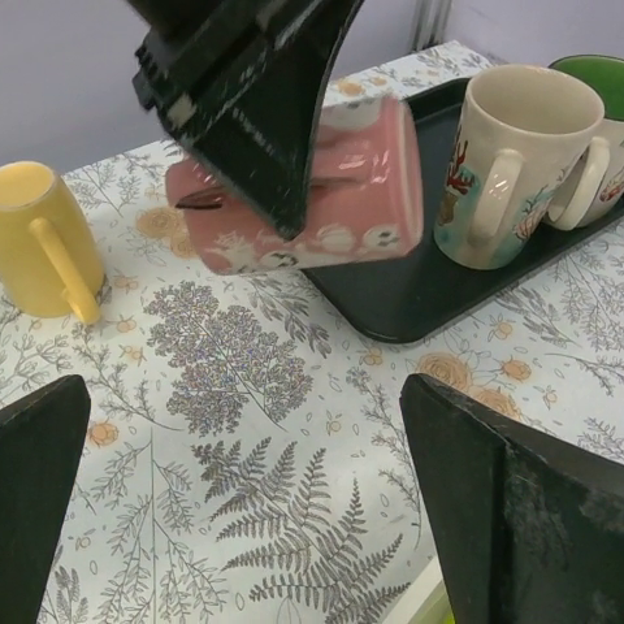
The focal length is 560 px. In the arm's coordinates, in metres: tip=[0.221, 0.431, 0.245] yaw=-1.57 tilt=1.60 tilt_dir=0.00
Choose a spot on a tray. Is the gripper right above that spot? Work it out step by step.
Tray: at (397, 298)
Where the gripper would land: (259, 612)
Error right in the picture ≈ 0.116 m
Error up in the picture ≈ 0.229 m
Picture right, in the arm's axes = (cos(yaw), sin(yaw)) = (cos(-1.57), sin(-1.57)) = (0.001, -1.000)
Picture up, in the arm's axes = (-sin(yaw), cos(yaw)) = (1.000, 0.001)
Move = error right × picture right + error up × picture up = 0.116 × (0.001, -1.000) + 0.229 × (1.000, 0.001) = (0.229, -0.116) m
Target = tip + move = (0.221, 0.431) + (0.229, -0.116) = (0.450, 0.315) m
Distance to move = √(0.229² + (-0.116)²) = 0.257 m
Lined up (within 0.02 m)? 0.257 ≥ 0.02, so no
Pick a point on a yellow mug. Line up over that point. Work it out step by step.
Yellow mug: at (37, 233)
Where the gripper would land: (259, 612)
Error right in the picture ≈ -0.148 m
Error up in the picture ≈ 0.216 m
Picture right, in the arm's axes = (cos(yaw), sin(yaw)) = (cos(-1.57), sin(-1.57)) = (0.001, -1.000)
Picture up, in the arm's axes = (-sin(yaw), cos(yaw)) = (1.000, 0.001)
Move = error right × picture right + error up × picture up = -0.148 × (0.001, -1.000) + 0.216 × (1.000, 0.001) = (0.216, 0.148) m
Target = tip + move = (0.221, 0.431) + (0.216, 0.148) = (0.437, 0.579) m
Distance to move = √(0.216² + 0.148²) = 0.262 m
Already lined up (within 0.02 m)? 0.262 ≥ 0.02, so no
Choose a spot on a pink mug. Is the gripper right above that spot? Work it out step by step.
Pink mug: at (365, 217)
Where the gripper would land: (259, 612)
Error right in the picture ≈ 0.058 m
Error up in the picture ≈ 0.135 m
Picture right, in the arm's axes = (cos(yaw), sin(yaw)) = (cos(-1.57), sin(-1.57)) = (0.001, -1.000)
Picture up, in the arm's axes = (-sin(yaw), cos(yaw)) = (1.000, 0.001)
Move = error right × picture right + error up × picture up = 0.058 × (0.001, -1.000) + 0.135 × (1.000, 0.001) = (0.135, -0.058) m
Target = tip + move = (0.221, 0.431) + (0.135, -0.058) = (0.356, 0.373) m
Distance to move = √(0.135² + (-0.058)²) = 0.147 m
Lined up (within 0.02 m)? 0.147 ≥ 0.02, so no
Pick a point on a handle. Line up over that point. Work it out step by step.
Handle: at (78, 295)
Where the gripper would land: (259, 612)
Error right in the picture ≈ -0.127 m
Error up in the picture ≈ 0.197 m
Picture right, in the arm's axes = (cos(yaw), sin(yaw)) = (cos(-1.57), sin(-1.57)) = (0.001, -1.000)
Picture up, in the arm's axes = (-sin(yaw), cos(yaw)) = (1.000, 0.001)
Move = error right × picture right + error up × picture up = -0.127 × (0.001, -1.000) + 0.197 × (1.000, 0.001) = (0.197, 0.127) m
Target = tip + move = (0.221, 0.431) + (0.197, 0.127) = (0.418, 0.558) m
Distance to move = √(0.197² + 0.127²) = 0.234 m
Already lined up (within 0.02 m)? 0.234 ≥ 0.02, so no
